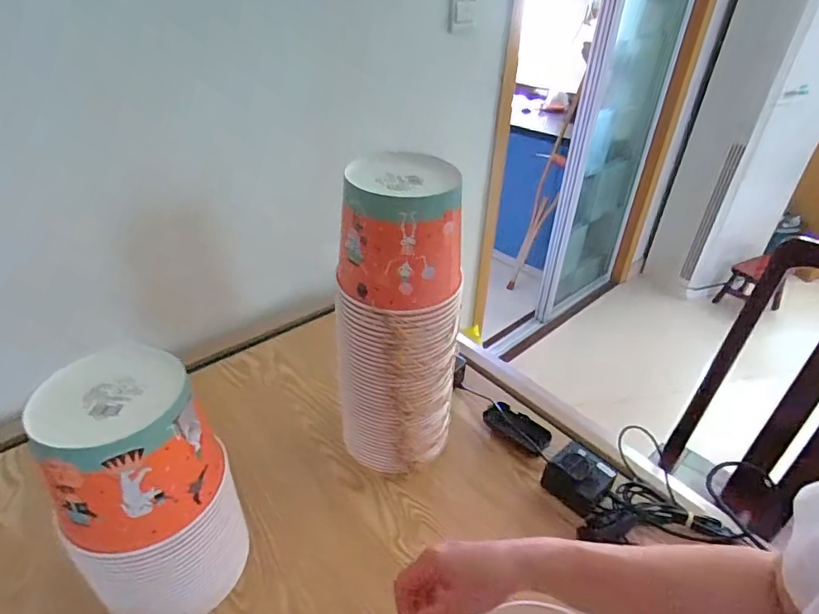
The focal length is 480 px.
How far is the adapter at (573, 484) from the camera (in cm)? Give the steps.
Opposite edges: (551, 458), (603, 499)
True size ≈ 9.5 cm
Size in the image = sqrt((603 - 551)^2 + (499 - 458)^2) = 66 px
Depth = focal length * true size / size in the image = 480 * 9.5 / 66 = 69.1 cm
